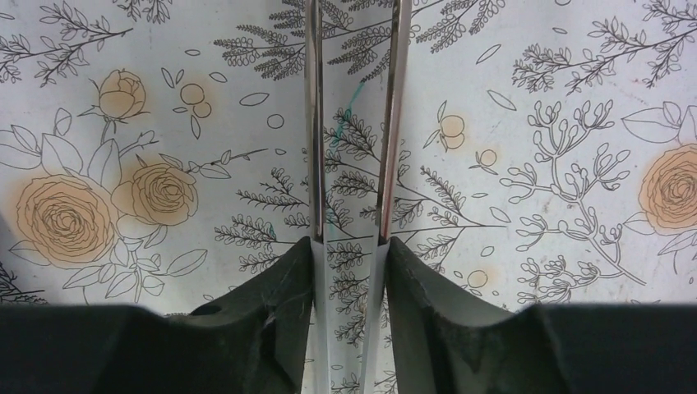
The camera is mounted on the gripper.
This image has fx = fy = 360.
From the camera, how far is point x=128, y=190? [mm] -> ~141 mm
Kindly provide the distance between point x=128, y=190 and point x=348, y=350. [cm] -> ~11.8 cm
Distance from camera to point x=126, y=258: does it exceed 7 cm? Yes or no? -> yes
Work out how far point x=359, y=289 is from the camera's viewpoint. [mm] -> ~158 mm
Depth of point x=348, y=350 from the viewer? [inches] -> ~6.5 in
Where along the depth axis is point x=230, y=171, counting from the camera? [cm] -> ~14.1 cm
